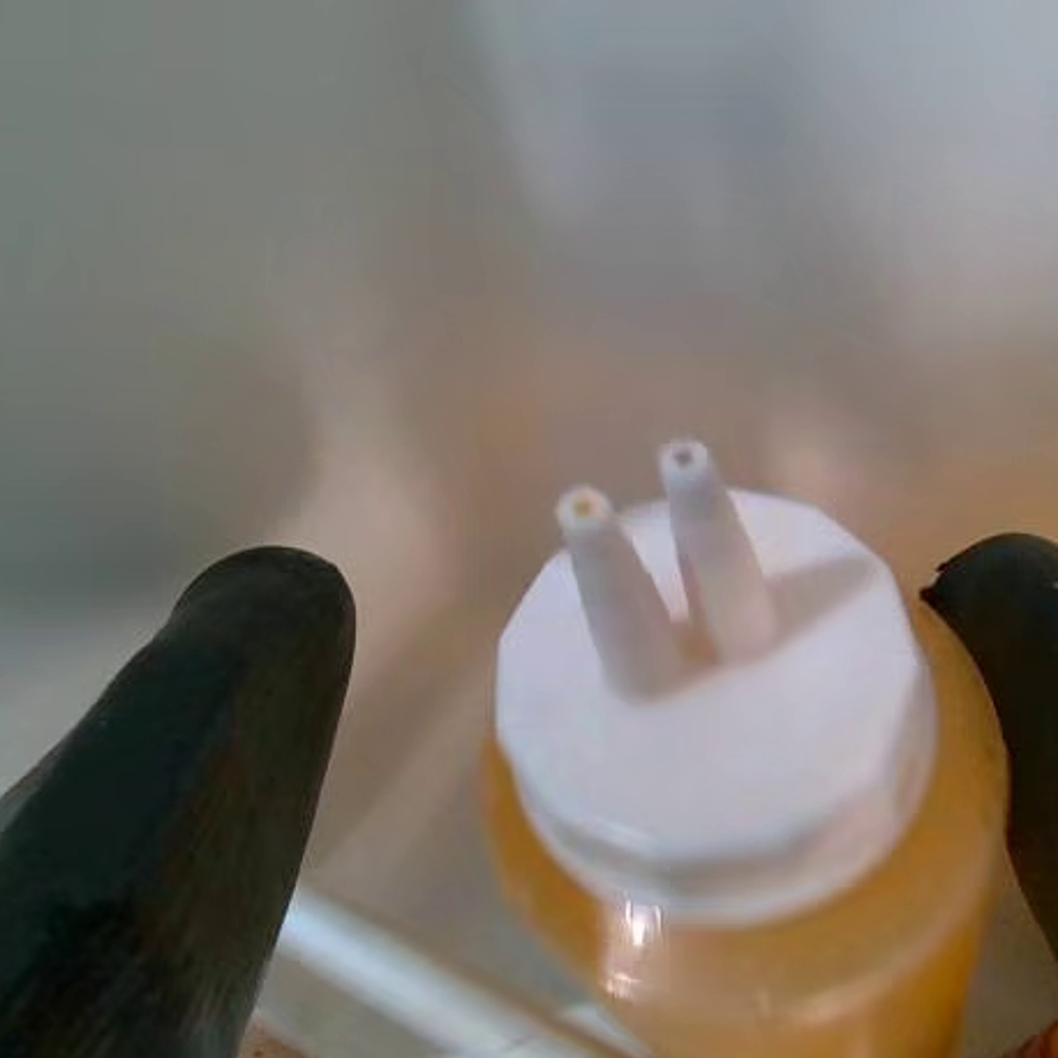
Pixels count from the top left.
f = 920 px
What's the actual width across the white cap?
It measures about 1.4in.

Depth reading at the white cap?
Roughly 2.7in.

